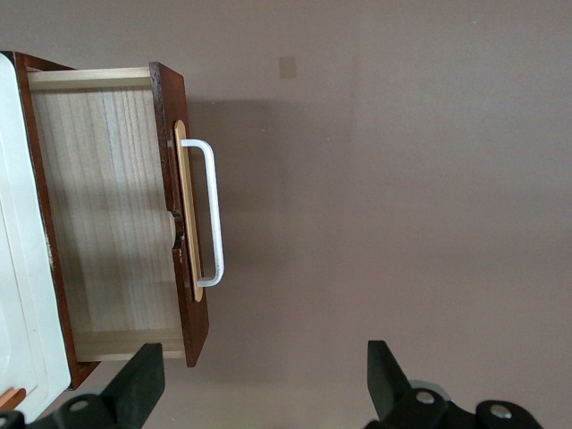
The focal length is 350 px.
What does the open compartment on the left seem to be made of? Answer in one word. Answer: Wood
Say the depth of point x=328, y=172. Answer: 52.2 centimeters
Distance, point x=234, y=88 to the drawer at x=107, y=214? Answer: 24.4 centimeters
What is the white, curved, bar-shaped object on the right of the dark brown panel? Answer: It is a handle.
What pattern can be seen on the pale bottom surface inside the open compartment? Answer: It has a streaky grain pattern of fine lines.
